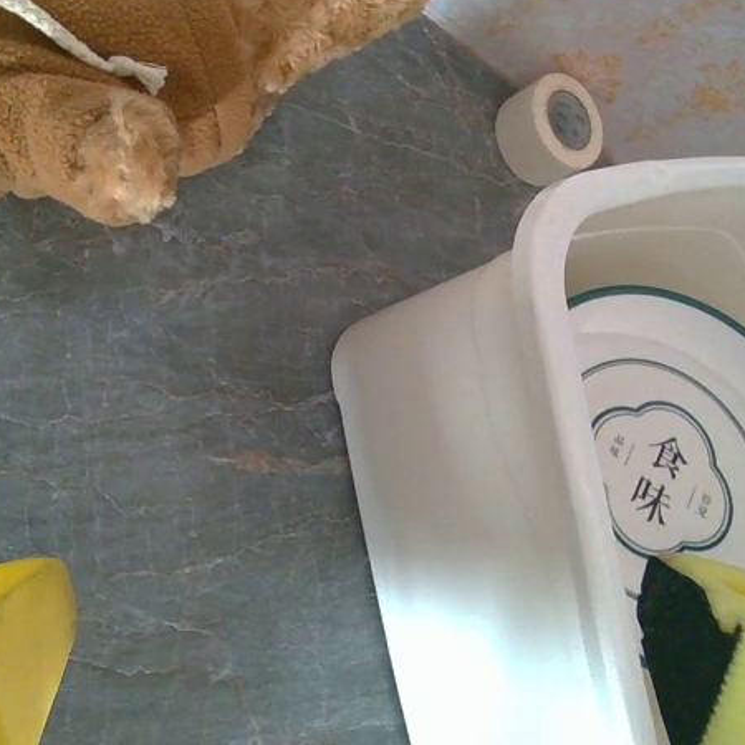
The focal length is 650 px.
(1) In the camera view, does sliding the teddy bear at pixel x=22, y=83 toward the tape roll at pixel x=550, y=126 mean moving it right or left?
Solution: right
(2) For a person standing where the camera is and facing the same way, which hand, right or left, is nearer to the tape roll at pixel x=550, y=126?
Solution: right
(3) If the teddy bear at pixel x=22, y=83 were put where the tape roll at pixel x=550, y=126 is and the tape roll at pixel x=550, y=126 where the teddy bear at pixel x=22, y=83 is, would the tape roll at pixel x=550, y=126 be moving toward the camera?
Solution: yes
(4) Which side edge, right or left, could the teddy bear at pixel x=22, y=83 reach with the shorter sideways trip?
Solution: left
